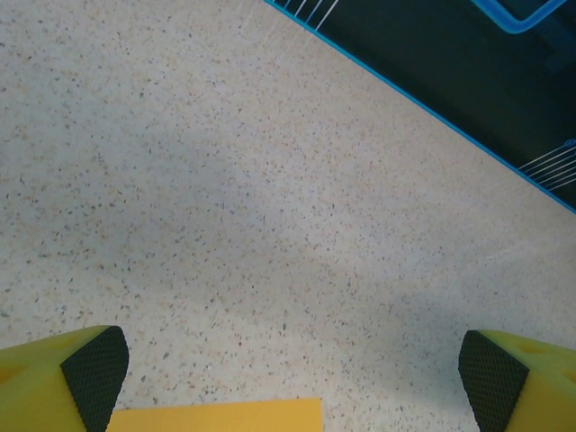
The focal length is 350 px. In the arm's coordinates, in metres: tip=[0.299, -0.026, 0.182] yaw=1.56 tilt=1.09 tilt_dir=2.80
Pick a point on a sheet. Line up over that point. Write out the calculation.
Sheet: at (216, 418)
Going straight down, the gripper lands at: (149, 382)
Offset right in the image ≈ 0.047 m
Offset up in the image ≈ -0.019 m
Image right, in the arm's axes = (cos(yaw), sin(yaw)) = (cos(1.56), sin(1.56)) = (0.011, 1.000)
Image up, in the arm's axes = (-sin(yaw), cos(yaw)) = (-1.000, 0.011)
Move = offset right * image right + offset up * image up = 0.047 * (0.011, 1.000) + (-0.019) * (-1.000, 0.011) = (0.020, 0.047) m
Target = tip + move = (0.299, -0.026) + (0.020, 0.047) = (0.319, 0.021) m
Distance to move = sqrt(0.020^2 + 0.047^2) = 0.051 m
Lined up before moving (within 0.02 m)? 0.051 >= 0.02, so no
